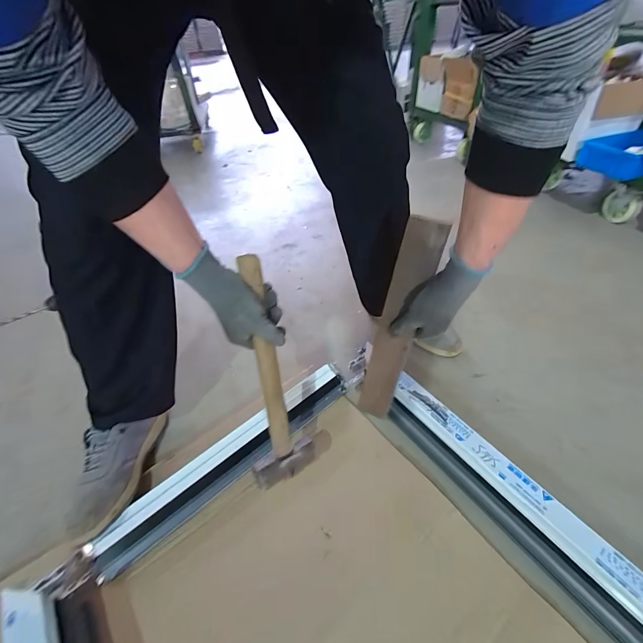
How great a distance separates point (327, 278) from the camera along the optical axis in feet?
3.64

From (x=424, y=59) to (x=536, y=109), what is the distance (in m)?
2.08

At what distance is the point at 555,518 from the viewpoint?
48.1 cm

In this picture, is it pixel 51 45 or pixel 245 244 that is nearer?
pixel 51 45

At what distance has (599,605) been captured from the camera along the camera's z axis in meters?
0.44

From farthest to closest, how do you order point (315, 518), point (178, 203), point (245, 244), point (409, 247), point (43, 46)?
point (245, 244), point (315, 518), point (409, 247), point (178, 203), point (43, 46)

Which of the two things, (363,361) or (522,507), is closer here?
(522,507)

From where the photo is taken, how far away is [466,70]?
5.445 feet

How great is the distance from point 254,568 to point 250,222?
1276mm

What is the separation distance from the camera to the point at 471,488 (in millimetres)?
568

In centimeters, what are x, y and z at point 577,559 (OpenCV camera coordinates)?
(36.7, 34.1, 45.9)

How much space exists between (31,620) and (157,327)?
0.43 m

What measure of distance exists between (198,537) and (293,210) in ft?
4.36

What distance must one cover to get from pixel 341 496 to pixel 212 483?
25.1 cm

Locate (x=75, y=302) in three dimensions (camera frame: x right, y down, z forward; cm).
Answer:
(-35.3, -2.8, 45.9)

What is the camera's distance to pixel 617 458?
816 millimetres

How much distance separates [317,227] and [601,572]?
1.24 meters

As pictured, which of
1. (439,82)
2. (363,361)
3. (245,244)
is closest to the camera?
(363,361)

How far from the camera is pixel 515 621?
459mm

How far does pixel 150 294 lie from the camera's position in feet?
1.77

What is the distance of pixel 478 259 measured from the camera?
1.269 feet

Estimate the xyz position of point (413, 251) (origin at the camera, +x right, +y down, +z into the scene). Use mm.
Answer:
(135, -103, 471)
